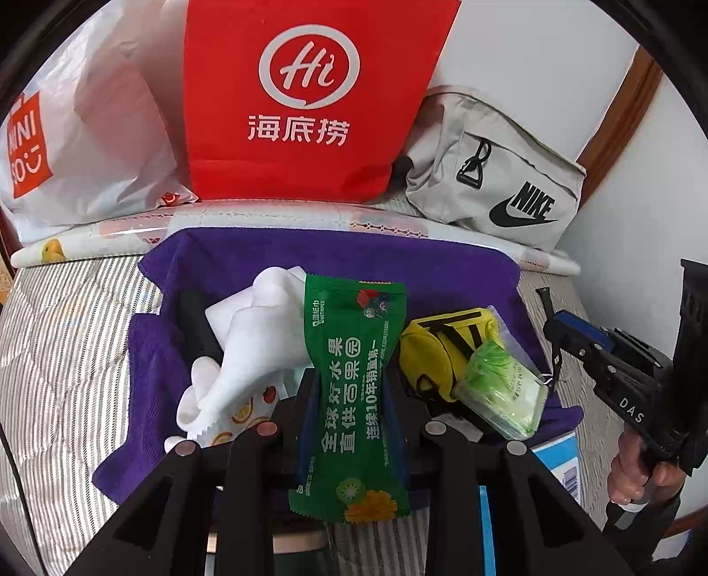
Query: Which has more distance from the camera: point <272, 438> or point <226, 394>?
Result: It would be point <226, 394>.
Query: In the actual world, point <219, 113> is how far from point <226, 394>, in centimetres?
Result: Approximately 23.7 cm.
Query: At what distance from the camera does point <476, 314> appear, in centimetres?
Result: Point <476, 314> sits about 23.8 cm away.
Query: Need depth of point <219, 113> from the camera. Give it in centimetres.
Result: Close to 18.1 cm.
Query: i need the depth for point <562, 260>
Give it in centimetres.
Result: It's 36.7 cm away.
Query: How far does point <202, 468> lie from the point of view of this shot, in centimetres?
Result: It's roughly 6.1 cm from the lens.
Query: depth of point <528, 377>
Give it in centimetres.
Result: Point <528, 377> sits about 17.7 cm away.
